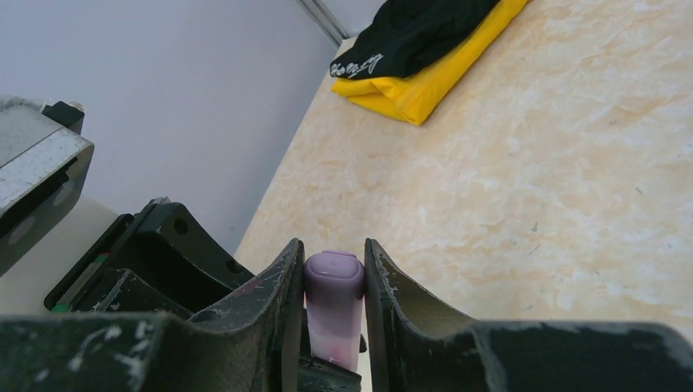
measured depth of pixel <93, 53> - 54.0 centimeters
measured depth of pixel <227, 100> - 69.1 centimeters
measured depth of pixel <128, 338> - 3.3 centimeters
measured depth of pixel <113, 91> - 56.2 centimeters
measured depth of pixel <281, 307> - 8.5 centimeters
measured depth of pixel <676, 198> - 29.7 centimeters
